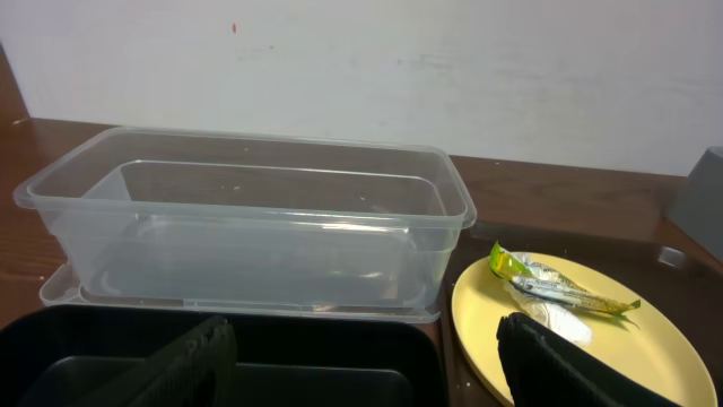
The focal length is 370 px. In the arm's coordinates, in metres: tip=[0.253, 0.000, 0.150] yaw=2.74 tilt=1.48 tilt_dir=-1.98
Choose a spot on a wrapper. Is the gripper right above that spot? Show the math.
Wrapper: at (560, 287)
Going straight down, the gripper lands: below the picture
Gap right in the picture ≈ 0.176 m
Gap up in the picture ≈ 0.156 m
Picture right, in the arm's axes = (cos(yaw), sin(yaw)) = (cos(2.74), sin(2.74)) = (-0.920, 0.391)
Picture up, in the arm's axes = (-sin(yaw), cos(yaw)) = (-0.391, -0.920)
Move = gap right × picture right + gap up × picture up = 0.176 × (-0.920, 0.391) + 0.156 × (-0.391, -0.920) = (-0.223, -0.075) m
New position = tip + move = (0.253, 0.000) + (-0.223, -0.075) = (0.030, -0.075) m
Length of the move = √((-0.223)² + (-0.075)²) = 0.235 m
Lined up (within 0.02 m)? 0.235 ≥ 0.02, so no
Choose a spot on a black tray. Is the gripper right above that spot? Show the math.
Black tray: at (316, 351)
Going straight down, the gripper lands: below the picture
Gap right in the picture ≈ -0.016 m
Gap up in the picture ≈ 0.103 m
Picture right, in the arm's axes = (cos(yaw), sin(yaw)) = (cos(2.74), sin(2.74)) = (-0.920, 0.391)
Picture up, in the arm's axes = (-sin(yaw), cos(yaw)) = (-0.391, -0.920)
Move = gap right × picture right + gap up × picture up = -0.016 × (-0.920, 0.391) + 0.103 × (-0.391, -0.920) = (-0.026, -0.101) m
New position = tip + move = (0.253, 0.000) + (-0.026, -0.101) = (0.227, -0.101) m
Length of the move = √((-0.026)² + (-0.101)²) = 0.104 m
Lined up (within 0.02 m)? 0.104 ≥ 0.02, so no
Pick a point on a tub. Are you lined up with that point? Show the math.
Tub: at (250, 215)
Going straight down, the gripper lands: below the picture
Gap right in the picture ≈ -0.071 m
Gap up in the picture ≈ 0.148 m
Picture right, in the arm's axes = (cos(yaw), sin(yaw)) = (cos(2.74), sin(2.74)) = (-0.920, 0.391)
Picture up, in the arm's axes = (-sin(yaw), cos(yaw)) = (-0.391, -0.920)
Move = gap right × picture right + gap up × picture up = -0.071 × (-0.920, 0.391) + 0.148 × (-0.391, -0.920) = (0.007, -0.164) m
New position = tip + move = (0.253, 0.000) + (0.007, -0.164) = (0.260, -0.164) m
Length of the move = √(0.007² + (-0.164)²) = 0.164 m
Lined up (within 0.02 m)? 0.164 ≥ 0.02, so no
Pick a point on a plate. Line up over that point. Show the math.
Plate: at (654, 338)
Going straight down, the gripper lands: below the picture
Gap right in the picture ≈ 0.254 m
Gap up in the picture ≈ 0.133 m
Picture right, in the arm's axes = (cos(yaw), sin(yaw)) = (cos(2.74), sin(2.74)) = (-0.920, 0.391)
Picture up, in the arm's axes = (-sin(yaw), cos(yaw)) = (-0.391, -0.920)
Move = gap right × picture right + gap up × picture up = 0.254 × (-0.920, 0.391) + 0.133 × (-0.391, -0.920) = (-0.286, -0.023) m
New position = tip + move = (0.253, 0.000) + (-0.286, -0.023) = (-0.033, -0.023) m
Length of the move = √((-0.286)² + (-0.023)²) = 0.287 m
Lined up already (within 0.02 m)? 0.287 ≥ 0.02, so no
